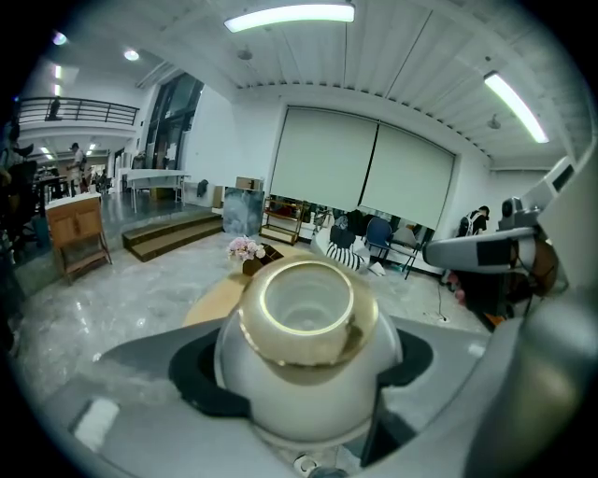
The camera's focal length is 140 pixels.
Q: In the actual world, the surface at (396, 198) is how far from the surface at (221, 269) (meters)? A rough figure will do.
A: 2.83 meters
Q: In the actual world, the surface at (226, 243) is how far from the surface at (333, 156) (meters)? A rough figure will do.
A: 2.20 meters
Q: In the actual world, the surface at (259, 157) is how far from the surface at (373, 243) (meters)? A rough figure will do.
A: 2.39 meters
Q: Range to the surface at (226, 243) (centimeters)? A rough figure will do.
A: 188 centimeters
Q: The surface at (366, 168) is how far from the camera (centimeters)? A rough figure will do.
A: 212 centimeters
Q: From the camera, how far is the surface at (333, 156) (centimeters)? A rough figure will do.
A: 215 centimeters
